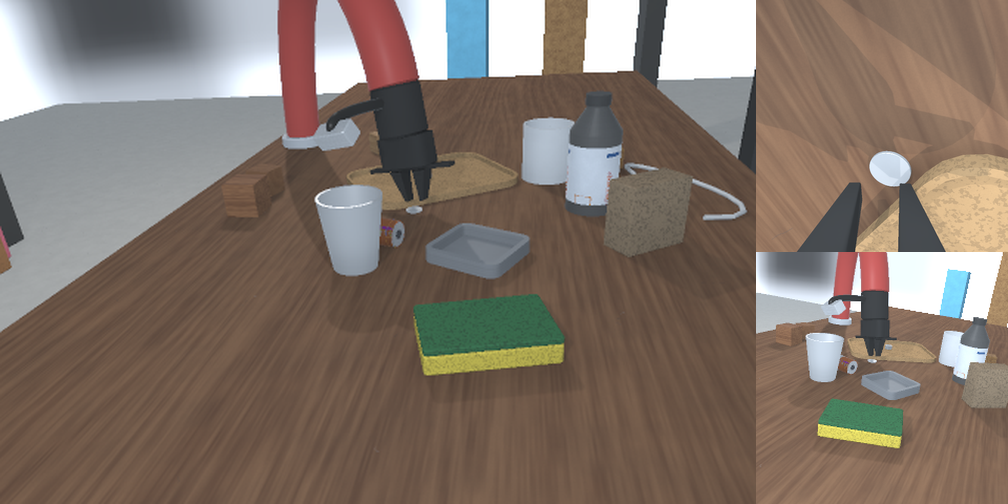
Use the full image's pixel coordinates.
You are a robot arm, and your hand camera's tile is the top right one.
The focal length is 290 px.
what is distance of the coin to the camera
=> 0.152 m.
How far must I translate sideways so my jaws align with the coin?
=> Right by 0.004 m.
